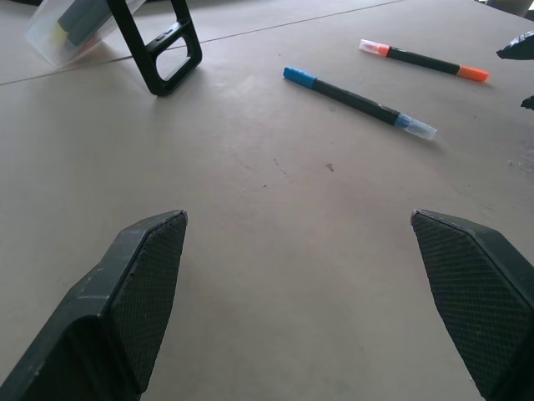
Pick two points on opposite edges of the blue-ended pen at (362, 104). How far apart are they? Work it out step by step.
True size ~ 14.3 cm
Opposite edges: (284, 71), (434, 135)
Apparent size = sqrt((434 - 284)**2 + (135 - 71)**2) = 163 px
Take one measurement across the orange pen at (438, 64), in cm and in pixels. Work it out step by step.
True size ~ 13.5 cm
Opposite edges: (360, 44), (486, 77)
Apparent size = sqrt((486 - 360)**2 + (77 - 44)**2) = 130 px
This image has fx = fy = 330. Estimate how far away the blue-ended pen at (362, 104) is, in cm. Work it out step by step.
Distance from the camera = focal length * true size / apparent size = 330 * 14.3 / 163 = 29.0 cm
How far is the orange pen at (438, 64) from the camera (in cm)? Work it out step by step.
Distance from the camera = focal length * true size / apparent size = 330 * 13.5 / 130 = 34.3 cm
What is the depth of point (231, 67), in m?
0.316
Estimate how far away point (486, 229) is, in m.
0.075
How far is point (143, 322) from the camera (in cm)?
6.8
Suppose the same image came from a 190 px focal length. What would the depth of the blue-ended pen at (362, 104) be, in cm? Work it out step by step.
Distance from the camera = focal length * true size / apparent size = 190 * 14.3 / 163 = 16.7 cm
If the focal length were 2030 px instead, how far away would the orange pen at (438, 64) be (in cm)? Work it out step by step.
Distance from the camera = focal length * true size / apparent size = 2030 * 13.5 / 130 = 210.8 cm
